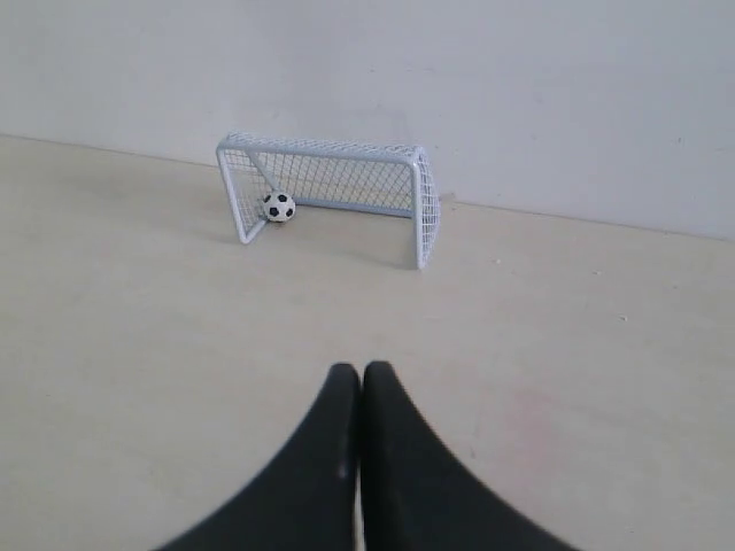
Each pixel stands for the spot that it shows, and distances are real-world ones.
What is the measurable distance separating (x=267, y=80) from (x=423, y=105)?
0.18m

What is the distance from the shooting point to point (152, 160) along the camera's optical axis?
2.637ft

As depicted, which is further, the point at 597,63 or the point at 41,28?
the point at 41,28

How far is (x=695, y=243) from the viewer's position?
1.817 ft

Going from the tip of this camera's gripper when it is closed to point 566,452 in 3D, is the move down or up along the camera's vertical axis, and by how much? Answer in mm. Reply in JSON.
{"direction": "down", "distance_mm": 106}

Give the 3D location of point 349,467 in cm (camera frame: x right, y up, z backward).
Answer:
(-0.2, -3.0, -8.0)

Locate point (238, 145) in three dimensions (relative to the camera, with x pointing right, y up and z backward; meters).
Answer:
(-0.119, 0.100, -0.530)

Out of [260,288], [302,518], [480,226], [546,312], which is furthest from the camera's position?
[480,226]

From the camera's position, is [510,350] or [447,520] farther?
[510,350]

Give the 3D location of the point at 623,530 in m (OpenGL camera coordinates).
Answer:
(0.157, -0.170, -0.348)

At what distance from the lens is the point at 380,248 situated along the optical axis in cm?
59.3

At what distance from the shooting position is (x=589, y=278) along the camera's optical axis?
52.9 centimetres

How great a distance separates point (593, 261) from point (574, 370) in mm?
143

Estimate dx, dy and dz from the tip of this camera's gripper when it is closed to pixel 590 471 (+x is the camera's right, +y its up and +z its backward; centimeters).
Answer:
(15.0, -11.4, -26.0)

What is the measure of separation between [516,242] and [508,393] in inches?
7.58

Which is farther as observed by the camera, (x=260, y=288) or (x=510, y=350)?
(x=260, y=288)

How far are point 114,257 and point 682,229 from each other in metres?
0.59

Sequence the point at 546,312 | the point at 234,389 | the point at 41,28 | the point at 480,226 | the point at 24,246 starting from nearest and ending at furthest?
the point at 234,389 < the point at 546,312 < the point at 480,226 < the point at 24,246 < the point at 41,28

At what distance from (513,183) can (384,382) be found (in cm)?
53.0

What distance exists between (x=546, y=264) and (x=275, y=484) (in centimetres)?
51.2

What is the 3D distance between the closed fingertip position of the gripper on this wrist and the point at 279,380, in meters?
0.36

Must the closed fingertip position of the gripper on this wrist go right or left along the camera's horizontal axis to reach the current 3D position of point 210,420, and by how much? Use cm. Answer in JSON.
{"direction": "left", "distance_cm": 11.9}

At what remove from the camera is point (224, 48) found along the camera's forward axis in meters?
0.63

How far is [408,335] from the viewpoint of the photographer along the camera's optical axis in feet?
1.61

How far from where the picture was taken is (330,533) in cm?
6.1

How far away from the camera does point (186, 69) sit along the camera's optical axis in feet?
2.20

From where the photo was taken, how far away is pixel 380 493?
7.7 centimetres
